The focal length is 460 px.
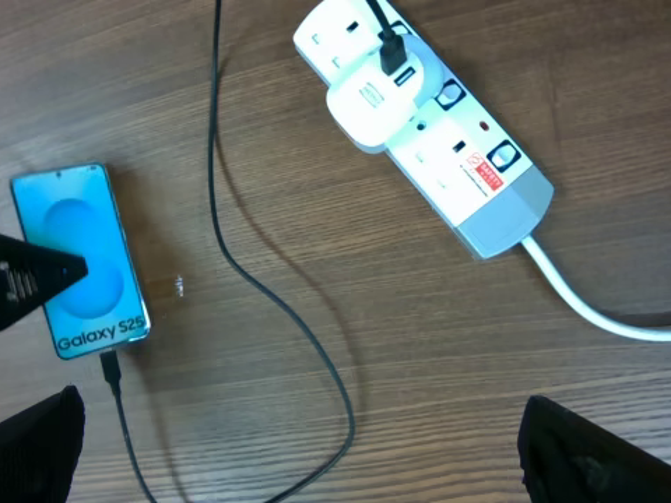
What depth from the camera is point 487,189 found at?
0.301m

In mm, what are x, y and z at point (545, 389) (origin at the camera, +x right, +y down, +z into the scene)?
(146, 96, 326)

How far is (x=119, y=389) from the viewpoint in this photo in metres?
0.350

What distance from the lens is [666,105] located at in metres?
0.312

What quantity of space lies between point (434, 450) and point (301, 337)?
0.414ft

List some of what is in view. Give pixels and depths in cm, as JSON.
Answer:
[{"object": "socket", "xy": [446, 133], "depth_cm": 30.3}, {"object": "table", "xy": [446, 369], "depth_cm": 33.3}, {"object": "charger", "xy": [211, 140], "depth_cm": 34.6}]

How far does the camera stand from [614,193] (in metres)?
0.317

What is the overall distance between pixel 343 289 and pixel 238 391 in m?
0.116

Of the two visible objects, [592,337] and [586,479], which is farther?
[592,337]

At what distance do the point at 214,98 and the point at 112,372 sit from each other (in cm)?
23.0

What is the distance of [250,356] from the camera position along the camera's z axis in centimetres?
34.8

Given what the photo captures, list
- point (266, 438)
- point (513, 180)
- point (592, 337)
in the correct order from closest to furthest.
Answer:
1. point (513, 180)
2. point (592, 337)
3. point (266, 438)

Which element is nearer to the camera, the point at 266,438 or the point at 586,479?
the point at 586,479

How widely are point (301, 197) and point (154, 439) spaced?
230mm

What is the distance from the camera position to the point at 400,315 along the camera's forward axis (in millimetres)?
335

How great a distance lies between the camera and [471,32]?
0.324 m

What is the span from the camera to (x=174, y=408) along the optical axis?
1.169ft

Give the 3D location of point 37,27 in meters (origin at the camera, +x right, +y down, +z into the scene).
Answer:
(-0.252, -0.190, 0.361)
